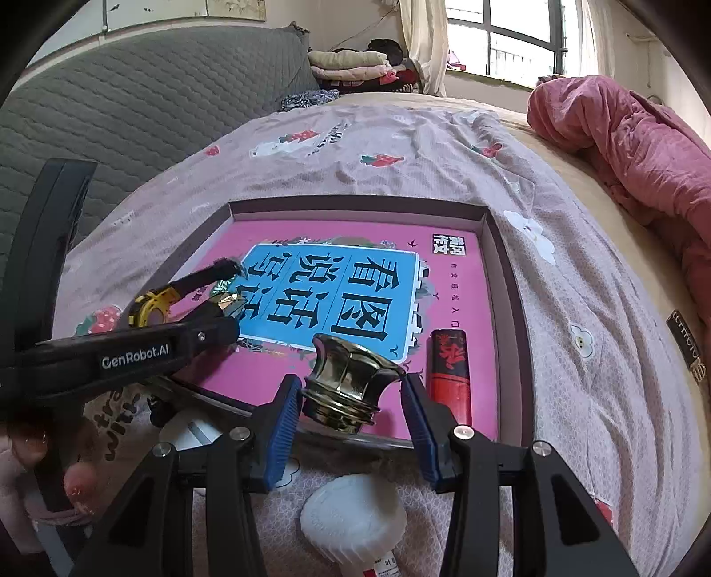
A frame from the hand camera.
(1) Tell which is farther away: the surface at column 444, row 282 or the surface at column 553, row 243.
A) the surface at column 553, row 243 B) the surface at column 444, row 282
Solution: A
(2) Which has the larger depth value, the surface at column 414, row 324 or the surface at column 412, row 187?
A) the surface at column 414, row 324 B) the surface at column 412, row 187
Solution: B
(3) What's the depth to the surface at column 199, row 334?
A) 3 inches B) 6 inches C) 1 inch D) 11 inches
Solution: B
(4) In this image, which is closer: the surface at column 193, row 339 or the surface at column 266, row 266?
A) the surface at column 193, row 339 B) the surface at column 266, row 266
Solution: A
